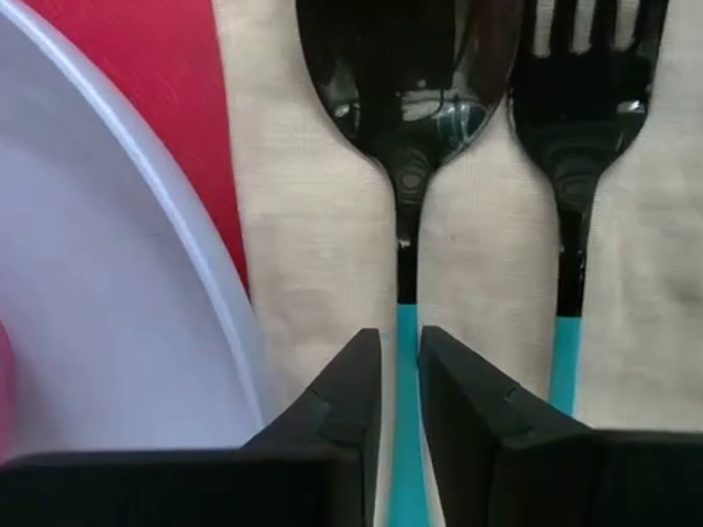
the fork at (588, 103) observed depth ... 3.5 inches
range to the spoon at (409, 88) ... 3.8 inches
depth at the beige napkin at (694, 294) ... 3.6 inches
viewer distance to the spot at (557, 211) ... 3.8 inches
